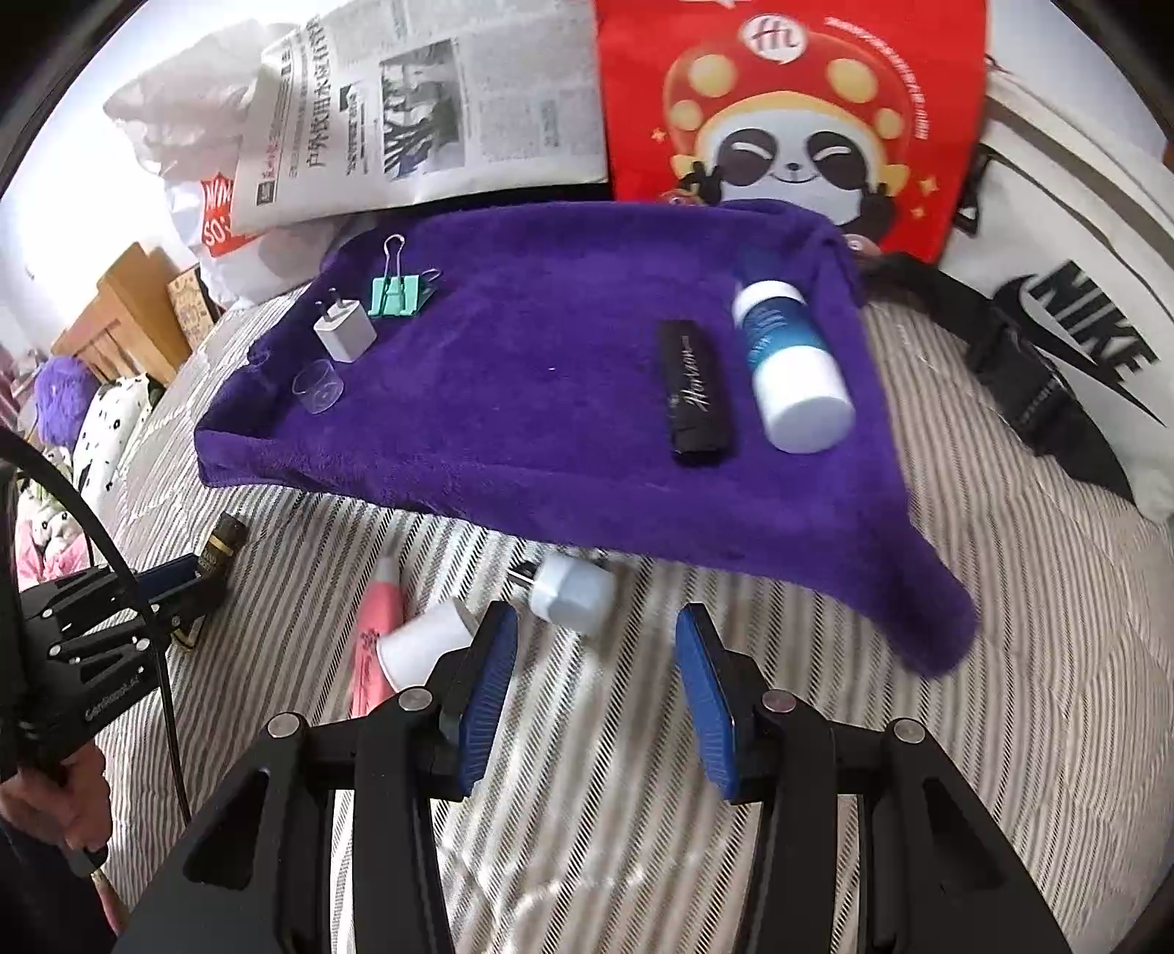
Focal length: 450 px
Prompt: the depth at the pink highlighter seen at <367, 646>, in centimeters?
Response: 14.1 centimeters

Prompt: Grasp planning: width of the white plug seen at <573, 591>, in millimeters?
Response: 21 millimeters

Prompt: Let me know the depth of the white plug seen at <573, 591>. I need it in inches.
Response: 5.3 inches

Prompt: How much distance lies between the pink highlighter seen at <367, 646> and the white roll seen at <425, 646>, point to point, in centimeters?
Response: 3.7 centimeters

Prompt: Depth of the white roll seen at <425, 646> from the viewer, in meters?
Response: 0.123 meters

